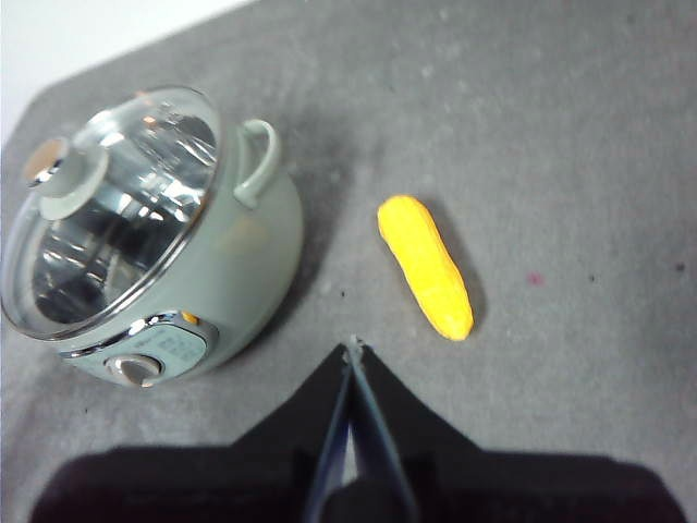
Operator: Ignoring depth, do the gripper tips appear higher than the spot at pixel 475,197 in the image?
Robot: No.
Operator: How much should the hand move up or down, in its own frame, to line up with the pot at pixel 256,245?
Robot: 5.9 centimetres down.
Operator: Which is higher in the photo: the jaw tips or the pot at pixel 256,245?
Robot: The pot at pixel 256,245.
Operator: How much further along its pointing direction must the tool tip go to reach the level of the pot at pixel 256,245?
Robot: Roughly 25.4 centimetres.
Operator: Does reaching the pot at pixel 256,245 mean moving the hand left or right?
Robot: Left.
